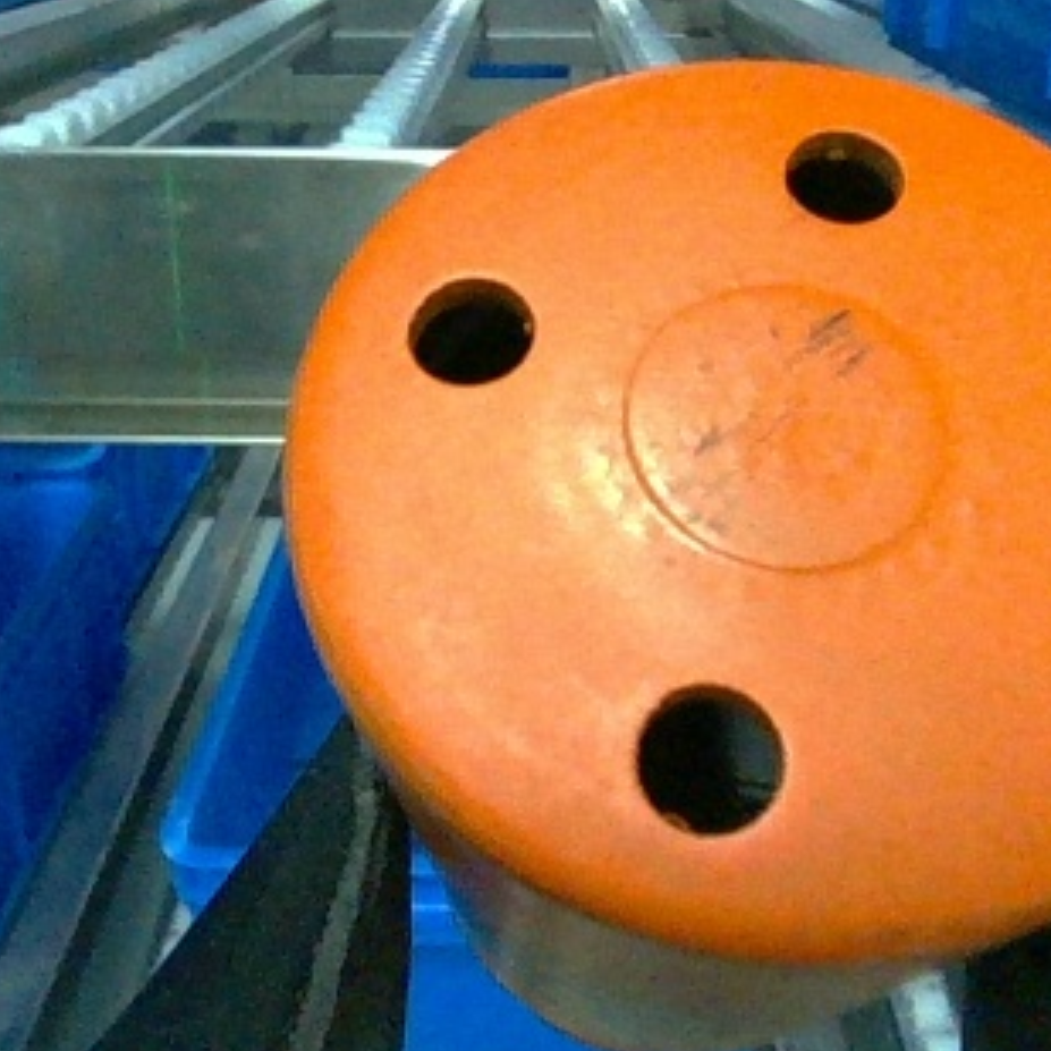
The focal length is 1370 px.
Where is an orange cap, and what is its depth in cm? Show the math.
Pixel: (790, 491)
Edges: (794, 66), (794, 964)
Size in the image = 964 − 66 = 898 px
Physical size ≈ 4.4 cm
Distance = focal length × physical size ÷ size in the image = 1370 × 4.4 ÷ 898 = 6.7 cm
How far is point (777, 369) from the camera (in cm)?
6.5
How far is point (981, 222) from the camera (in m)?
0.07
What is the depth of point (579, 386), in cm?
6.6
